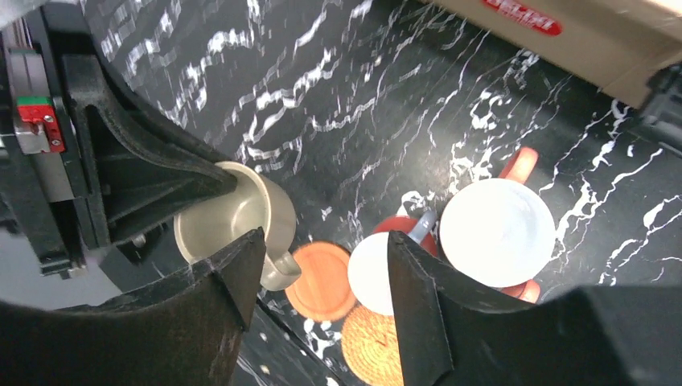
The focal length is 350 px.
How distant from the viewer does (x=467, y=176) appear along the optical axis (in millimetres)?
370

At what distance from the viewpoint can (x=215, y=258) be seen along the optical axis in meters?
0.108

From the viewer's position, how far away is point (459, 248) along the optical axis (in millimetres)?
268

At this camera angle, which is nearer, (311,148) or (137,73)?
(311,148)

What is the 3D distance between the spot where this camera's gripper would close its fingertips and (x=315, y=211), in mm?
260

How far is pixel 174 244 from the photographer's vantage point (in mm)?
452

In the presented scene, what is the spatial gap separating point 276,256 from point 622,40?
0.294 m

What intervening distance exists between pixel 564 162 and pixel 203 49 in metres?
0.452

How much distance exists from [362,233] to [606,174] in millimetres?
252

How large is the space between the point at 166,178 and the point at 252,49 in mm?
314

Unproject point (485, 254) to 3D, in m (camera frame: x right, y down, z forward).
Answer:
(0.109, 0.044, 0.263)

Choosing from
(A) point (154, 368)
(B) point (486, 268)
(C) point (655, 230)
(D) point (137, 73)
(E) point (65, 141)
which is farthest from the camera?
(D) point (137, 73)

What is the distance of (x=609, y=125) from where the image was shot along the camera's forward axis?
341 millimetres

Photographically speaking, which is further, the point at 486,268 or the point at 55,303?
the point at 55,303

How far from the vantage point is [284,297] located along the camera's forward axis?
1.350 feet

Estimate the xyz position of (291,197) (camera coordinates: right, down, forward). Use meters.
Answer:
(-0.060, 0.001, 0.417)

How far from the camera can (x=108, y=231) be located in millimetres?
167

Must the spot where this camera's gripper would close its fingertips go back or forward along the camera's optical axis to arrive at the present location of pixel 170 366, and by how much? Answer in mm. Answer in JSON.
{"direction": "back", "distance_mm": 83}

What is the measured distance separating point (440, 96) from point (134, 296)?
366mm

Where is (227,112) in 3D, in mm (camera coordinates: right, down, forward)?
(-146, -108, 444)

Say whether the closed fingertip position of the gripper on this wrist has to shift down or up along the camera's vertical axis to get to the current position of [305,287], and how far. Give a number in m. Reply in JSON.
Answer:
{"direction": "down", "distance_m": 0.086}

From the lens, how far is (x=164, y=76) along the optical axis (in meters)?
0.469

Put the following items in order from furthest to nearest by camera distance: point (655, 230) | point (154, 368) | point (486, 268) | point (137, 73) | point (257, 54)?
point (137, 73) > point (257, 54) > point (655, 230) > point (486, 268) > point (154, 368)

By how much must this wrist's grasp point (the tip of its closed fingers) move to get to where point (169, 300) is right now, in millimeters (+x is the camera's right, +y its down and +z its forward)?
(-29, 4, -76)

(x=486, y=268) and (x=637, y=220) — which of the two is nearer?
(x=486, y=268)

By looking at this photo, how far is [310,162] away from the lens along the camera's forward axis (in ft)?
1.355

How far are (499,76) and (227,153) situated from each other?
1.077ft
